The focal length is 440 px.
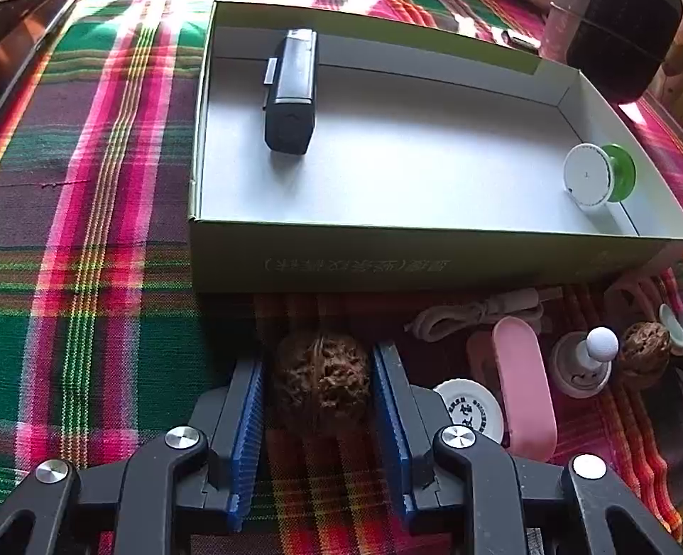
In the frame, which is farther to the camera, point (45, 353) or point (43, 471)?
point (45, 353)

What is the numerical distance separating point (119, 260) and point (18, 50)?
158 millimetres

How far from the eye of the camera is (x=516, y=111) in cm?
24.7

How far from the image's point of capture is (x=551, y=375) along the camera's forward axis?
0.145 meters

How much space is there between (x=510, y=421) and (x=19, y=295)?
0.519 feet

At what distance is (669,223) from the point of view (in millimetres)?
191

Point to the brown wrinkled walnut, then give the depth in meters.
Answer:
[321,382], 0.108 meters

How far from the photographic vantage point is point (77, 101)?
16.9 cm

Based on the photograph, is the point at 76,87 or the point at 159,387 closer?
the point at 159,387

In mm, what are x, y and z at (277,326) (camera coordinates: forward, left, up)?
(137, 20, -15)

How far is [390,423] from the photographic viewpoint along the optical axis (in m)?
0.091

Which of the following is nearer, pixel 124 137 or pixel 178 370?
pixel 178 370

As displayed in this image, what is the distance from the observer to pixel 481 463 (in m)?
0.074

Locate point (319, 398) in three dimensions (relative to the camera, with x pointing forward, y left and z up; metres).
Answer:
(0.108, 0.005, -0.031)

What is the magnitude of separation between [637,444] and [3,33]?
1.291 ft

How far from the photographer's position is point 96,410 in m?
0.107

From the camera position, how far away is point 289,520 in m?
0.106

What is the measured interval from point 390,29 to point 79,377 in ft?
0.710
